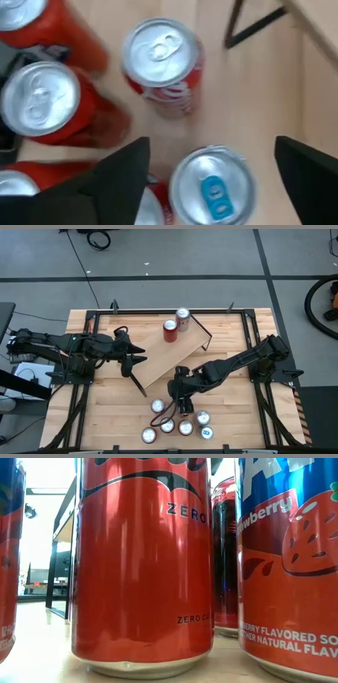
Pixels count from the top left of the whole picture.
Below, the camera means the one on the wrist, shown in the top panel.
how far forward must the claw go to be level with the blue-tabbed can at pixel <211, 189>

approximately 0.021 metres

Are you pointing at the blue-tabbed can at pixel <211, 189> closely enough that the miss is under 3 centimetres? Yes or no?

no

